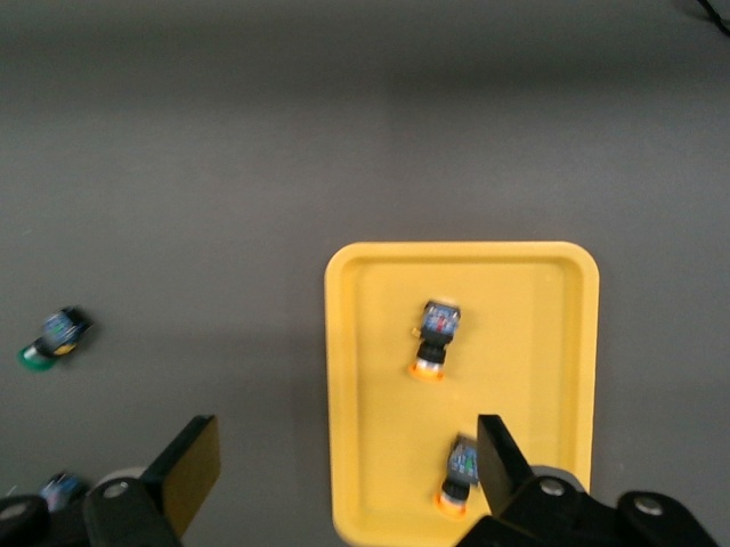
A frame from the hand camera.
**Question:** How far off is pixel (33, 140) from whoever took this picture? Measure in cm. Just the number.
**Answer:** 51.4

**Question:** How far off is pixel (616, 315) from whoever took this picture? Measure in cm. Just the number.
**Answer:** 44.5

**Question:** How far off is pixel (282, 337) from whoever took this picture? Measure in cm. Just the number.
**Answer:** 49.8

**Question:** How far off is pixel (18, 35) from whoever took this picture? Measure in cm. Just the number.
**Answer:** 50.2

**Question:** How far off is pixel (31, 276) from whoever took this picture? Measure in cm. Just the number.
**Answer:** 53.4

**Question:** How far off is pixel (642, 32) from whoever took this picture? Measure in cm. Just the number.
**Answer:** 41.3

